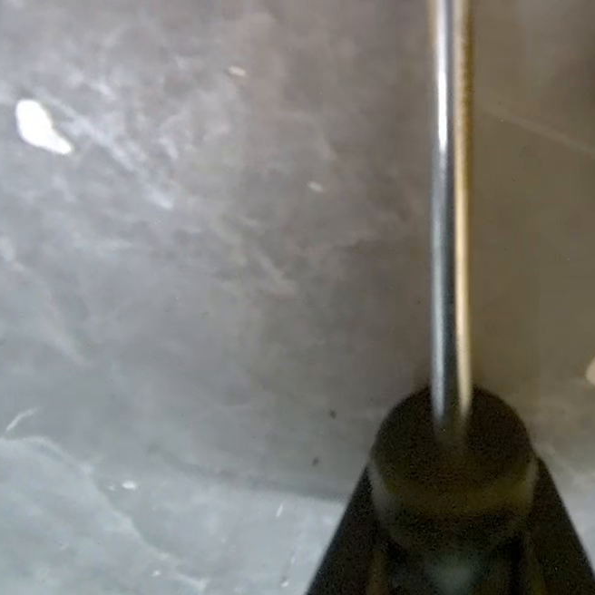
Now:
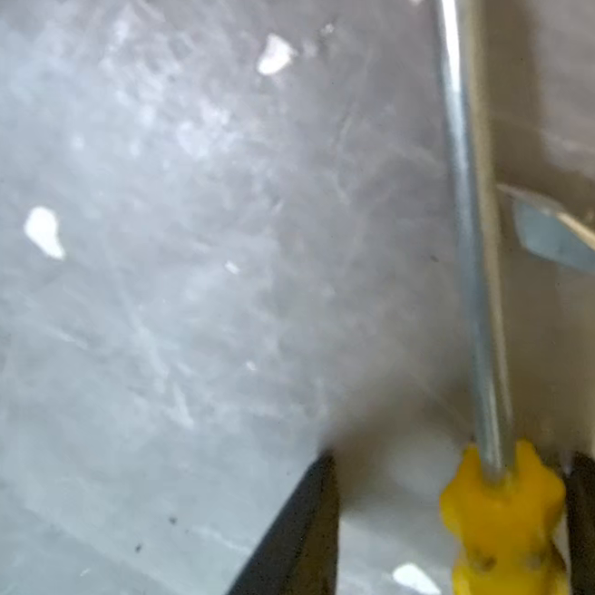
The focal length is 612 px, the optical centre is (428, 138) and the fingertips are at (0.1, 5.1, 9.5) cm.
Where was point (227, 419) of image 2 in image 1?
[324, 265]
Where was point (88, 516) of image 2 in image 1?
[249, 446]
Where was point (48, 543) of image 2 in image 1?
[229, 494]
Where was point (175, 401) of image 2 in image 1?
[263, 268]
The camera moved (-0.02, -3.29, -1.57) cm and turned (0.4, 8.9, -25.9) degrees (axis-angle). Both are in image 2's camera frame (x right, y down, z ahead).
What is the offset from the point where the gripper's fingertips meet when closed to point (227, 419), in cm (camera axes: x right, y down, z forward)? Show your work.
Match in image 1: (324, 265)
Lens distortion: small
With the camera's turn undone = (324, 265) rotated by (-0.4, -8.9, 25.9) degrees = (177, 192)
Disparity in y = 192 - 419 = -227 px
Pixels from centre = 192 - 138 = 54 px
Depth = (focal length × move down - pixels from centre × move ahead) / disparity = (612 × (-3.29) - 54 × (-1.57)) / (-227) = (-2013.48 - (-84.78)) / (-227) = -1928.7 / (-227) = 8.5 cm
Right of the camera ≈ -2.8 cm
Down from the camera ≈ 3.6 cm
Offset = (right, down, depth) - fingertips = (-2.8, 3.6, 8.5) - (0.1, 5.1, 9.5) = (-2.9, -1.5, -1.0) cm
Would closing now pinch that exact spot? maybe
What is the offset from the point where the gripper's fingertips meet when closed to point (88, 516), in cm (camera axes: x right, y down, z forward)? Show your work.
Match in image 1: (249, 446)
Lens distortion: small
With the camera's turn undone = (249, 446) rotated by (-0.4, -8.9, 25.9) degrees = (11, 335)
Disparity in y = 335 - 516 = -181 px
Pixels from centre = 335 - 138 = 197 px
Depth = (focal length × move down - pixels from centre × move ahead) / disparity = (612 × (-3.29) - 197 × (-1.57)) / (-181) = (-2013.48 - (-309.29)) / (-181) = -1704.19 / (-181) = 9.4 cm
Right of the camera ≈ -5.2 cm
Down from the camera ≈ 5.4 cm
Offset = (right, down, depth) - fingertips = (-5.2, 5.4, 9.4) - (0.1, 5.1, 9.5) = (-5.3, 0.3, -0.1) cm
Would closing now pinch that exact spot? no
